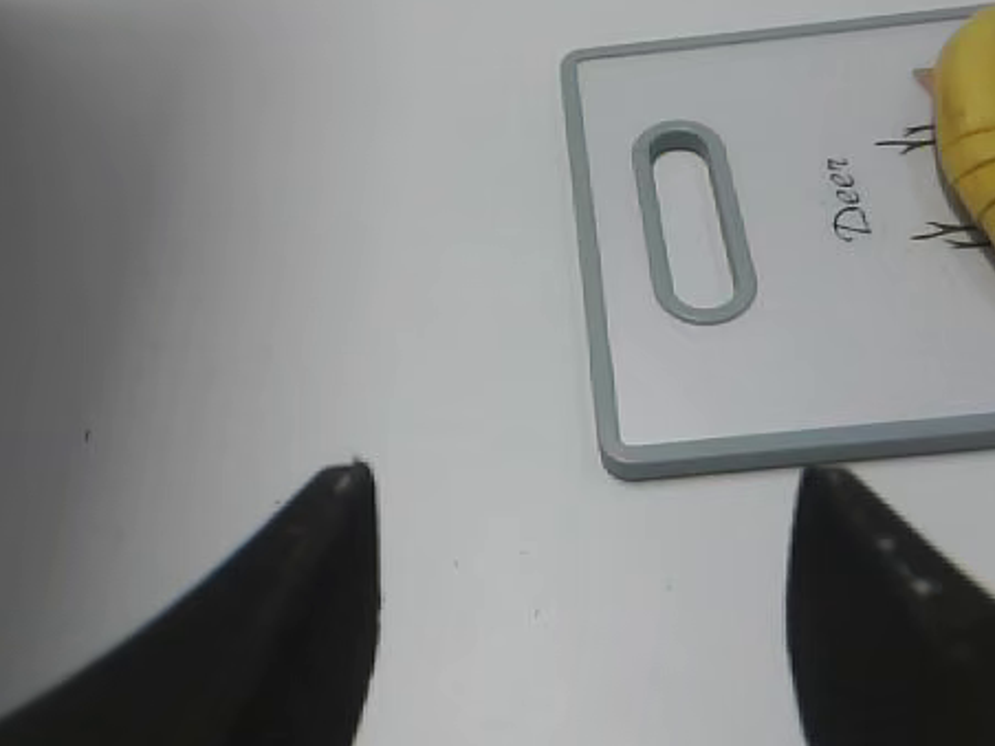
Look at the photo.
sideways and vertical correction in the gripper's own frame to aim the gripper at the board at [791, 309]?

right 8.4 cm and down 9.1 cm

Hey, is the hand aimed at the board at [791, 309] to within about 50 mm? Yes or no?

no

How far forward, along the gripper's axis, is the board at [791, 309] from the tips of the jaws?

28.1 cm

